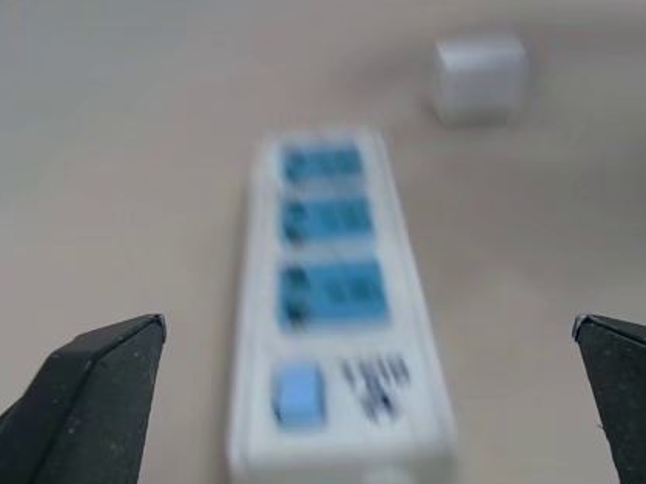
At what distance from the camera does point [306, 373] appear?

about 6.2 inches

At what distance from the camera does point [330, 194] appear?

about 9.1 inches

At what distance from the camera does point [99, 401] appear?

about 2.9 inches

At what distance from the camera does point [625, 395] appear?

about 3.5 inches

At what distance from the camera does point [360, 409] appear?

about 5.9 inches

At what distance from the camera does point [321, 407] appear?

about 5.9 inches

